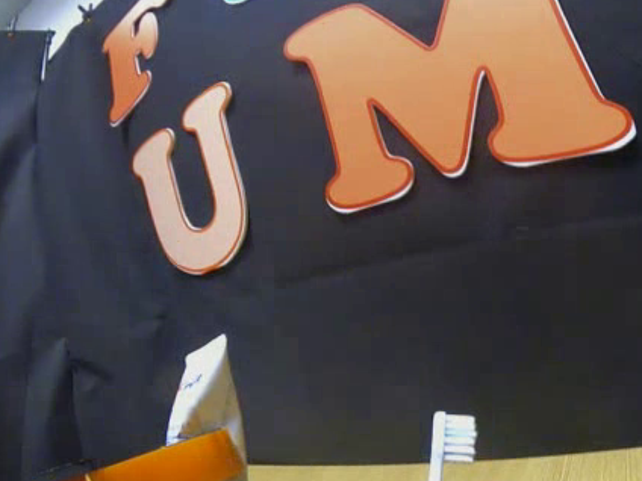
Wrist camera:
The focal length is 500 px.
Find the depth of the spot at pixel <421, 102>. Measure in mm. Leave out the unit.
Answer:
536
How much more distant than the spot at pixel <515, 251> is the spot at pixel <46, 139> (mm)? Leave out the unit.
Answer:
580
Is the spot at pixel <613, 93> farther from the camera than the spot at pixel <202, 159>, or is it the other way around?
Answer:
spot at pixel <202, 159>
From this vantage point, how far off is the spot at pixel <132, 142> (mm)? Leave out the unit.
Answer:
908
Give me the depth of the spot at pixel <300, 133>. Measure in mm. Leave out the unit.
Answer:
650
